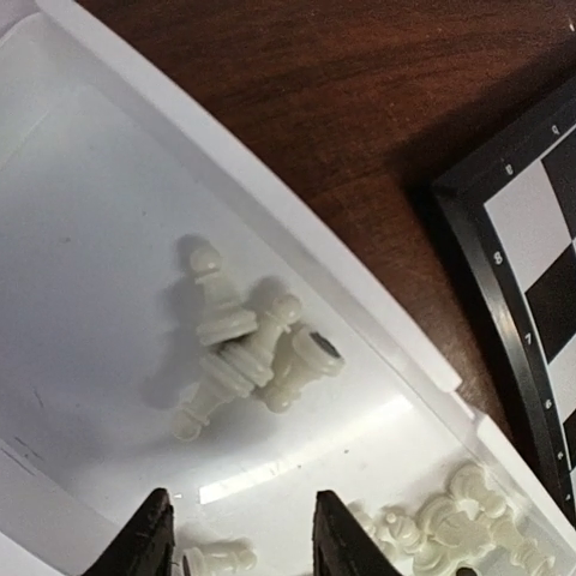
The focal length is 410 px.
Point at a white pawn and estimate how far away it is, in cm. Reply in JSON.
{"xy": [227, 321], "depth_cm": 9.8}
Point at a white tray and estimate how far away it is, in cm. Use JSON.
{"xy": [35, 186], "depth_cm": 9.9}
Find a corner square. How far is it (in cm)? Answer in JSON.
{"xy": [569, 165], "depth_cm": 10.4}
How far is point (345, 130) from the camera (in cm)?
11.0
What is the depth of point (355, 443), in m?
0.121
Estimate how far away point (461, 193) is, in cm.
10.0
